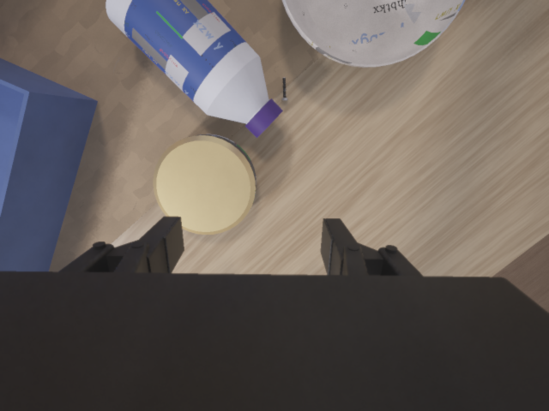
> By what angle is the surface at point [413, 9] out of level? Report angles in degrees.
approx. 50°
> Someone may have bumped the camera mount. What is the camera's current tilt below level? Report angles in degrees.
approx. 75°
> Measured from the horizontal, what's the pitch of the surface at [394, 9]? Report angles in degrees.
approx. 0°
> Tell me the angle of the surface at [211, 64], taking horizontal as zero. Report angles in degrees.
approx. 1°
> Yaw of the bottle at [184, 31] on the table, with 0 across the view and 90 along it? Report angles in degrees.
approx. 45°
